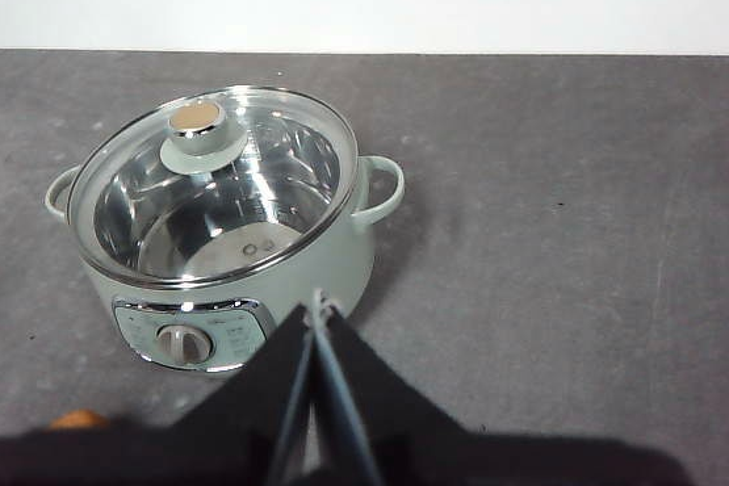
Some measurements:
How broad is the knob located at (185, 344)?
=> My estimate is 38 mm.
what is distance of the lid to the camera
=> Around 566 mm.
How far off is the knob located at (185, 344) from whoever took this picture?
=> It's about 424 mm away.
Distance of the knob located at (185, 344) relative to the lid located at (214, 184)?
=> That's roughly 185 mm.
